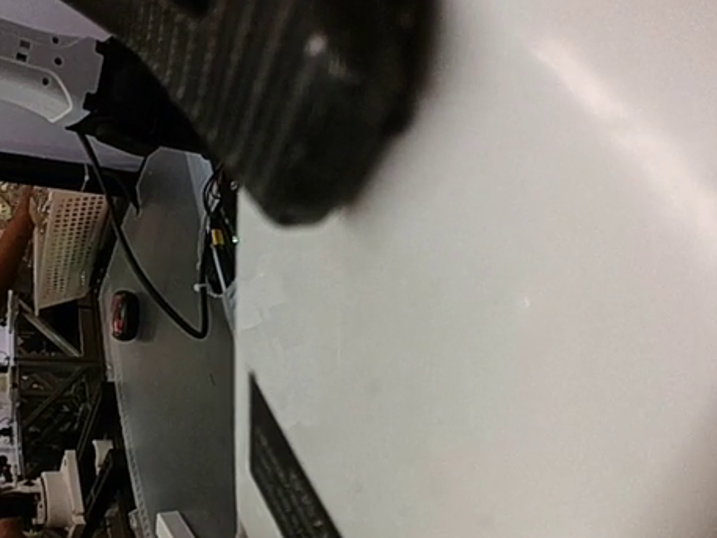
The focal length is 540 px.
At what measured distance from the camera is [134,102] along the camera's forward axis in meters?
0.389

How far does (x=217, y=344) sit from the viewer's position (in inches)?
17.83

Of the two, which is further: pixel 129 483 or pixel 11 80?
pixel 129 483

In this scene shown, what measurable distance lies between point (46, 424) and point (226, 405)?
3.338 m

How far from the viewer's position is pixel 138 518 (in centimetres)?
60.6

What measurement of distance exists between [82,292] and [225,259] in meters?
0.615

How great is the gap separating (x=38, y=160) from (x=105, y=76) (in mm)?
362

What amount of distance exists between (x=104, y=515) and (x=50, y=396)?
277.0 cm

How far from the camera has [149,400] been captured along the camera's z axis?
59.4 cm

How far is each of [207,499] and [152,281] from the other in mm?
284

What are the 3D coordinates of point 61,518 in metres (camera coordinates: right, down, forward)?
(-0.537, 0.449, 0.799)

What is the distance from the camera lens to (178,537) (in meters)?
0.456

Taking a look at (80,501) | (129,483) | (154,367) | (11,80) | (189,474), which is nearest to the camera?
(11,80)

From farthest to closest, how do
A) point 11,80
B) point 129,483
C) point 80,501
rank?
point 80,501
point 129,483
point 11,80

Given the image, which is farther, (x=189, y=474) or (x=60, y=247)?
(x=60, y=247)

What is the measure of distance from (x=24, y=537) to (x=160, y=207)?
26.25 inches

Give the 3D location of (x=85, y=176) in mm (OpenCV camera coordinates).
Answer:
(-382, -135, 683)

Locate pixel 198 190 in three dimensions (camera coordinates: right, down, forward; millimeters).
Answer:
(-163, -82, 532)

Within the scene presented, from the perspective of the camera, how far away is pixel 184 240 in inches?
21.63

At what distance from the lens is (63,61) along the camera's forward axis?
1.115 feet

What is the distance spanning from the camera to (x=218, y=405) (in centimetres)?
44.2

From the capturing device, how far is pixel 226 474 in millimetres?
420

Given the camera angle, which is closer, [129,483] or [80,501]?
[129,483]
